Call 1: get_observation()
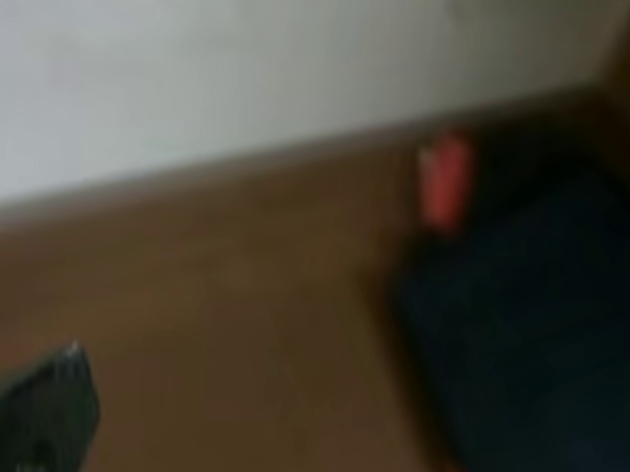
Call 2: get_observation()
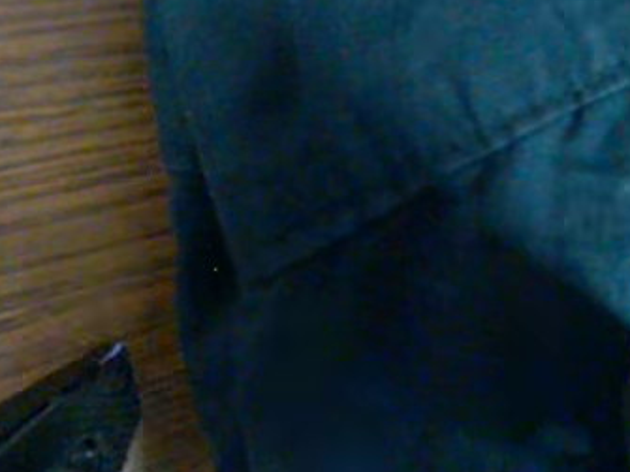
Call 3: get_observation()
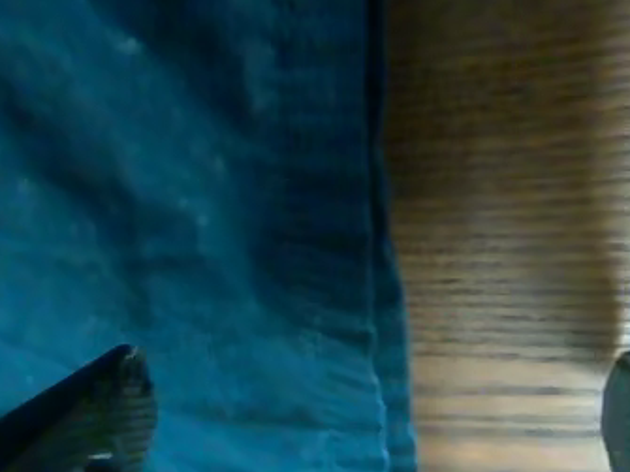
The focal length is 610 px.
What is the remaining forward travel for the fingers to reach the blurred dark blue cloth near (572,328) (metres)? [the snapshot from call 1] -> ~0.30 m
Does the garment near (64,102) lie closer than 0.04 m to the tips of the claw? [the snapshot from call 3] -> No
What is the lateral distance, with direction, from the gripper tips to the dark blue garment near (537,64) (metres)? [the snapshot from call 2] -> 0.03 m right
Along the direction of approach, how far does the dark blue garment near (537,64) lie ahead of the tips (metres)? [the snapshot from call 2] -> ~0.05 m
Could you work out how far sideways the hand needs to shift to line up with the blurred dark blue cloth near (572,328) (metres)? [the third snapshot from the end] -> 0.15 m right
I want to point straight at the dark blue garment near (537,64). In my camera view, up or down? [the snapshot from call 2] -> Up
